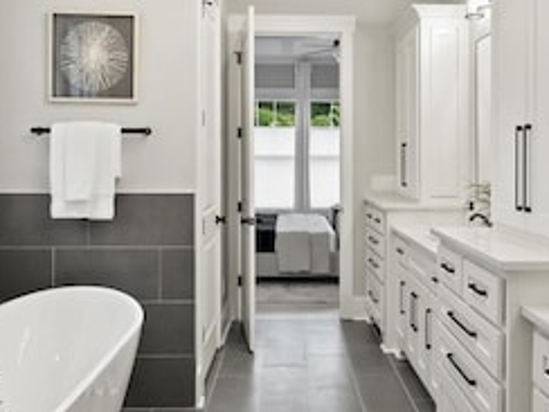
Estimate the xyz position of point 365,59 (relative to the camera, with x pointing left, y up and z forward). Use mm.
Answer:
(-784, 1260, 4890)

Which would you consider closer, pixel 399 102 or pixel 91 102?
pixel 91 102

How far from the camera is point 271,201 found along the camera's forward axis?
8.10 meters

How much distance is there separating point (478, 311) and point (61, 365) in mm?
1910

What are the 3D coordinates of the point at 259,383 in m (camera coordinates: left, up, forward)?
(0.08, -1.04, 3.61)

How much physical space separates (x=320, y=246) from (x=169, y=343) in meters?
3.13

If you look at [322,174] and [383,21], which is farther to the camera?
[322,174]

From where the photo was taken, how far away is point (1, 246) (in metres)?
3.18

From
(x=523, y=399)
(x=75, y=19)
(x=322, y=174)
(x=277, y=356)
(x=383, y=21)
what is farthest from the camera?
(x=322, y=174)

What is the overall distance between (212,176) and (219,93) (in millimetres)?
606

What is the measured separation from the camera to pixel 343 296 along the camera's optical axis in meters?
4.92

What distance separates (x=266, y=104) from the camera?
8097mm

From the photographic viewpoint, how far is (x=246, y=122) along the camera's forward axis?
399 cm

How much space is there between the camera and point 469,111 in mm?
4022

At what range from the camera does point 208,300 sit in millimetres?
3679

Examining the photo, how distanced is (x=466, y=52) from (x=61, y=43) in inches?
105

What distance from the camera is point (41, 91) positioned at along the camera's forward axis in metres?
3.12

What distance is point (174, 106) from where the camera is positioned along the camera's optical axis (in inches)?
124

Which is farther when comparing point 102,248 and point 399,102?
point 399,102

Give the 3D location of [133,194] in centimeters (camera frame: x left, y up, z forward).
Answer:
(74, 7, 319)

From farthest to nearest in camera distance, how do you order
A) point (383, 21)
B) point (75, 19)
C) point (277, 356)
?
1. point (383, 21)
2. point (277, 356)
3. point (75, 19)

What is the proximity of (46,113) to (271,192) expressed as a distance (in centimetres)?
510

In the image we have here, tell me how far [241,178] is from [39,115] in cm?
153
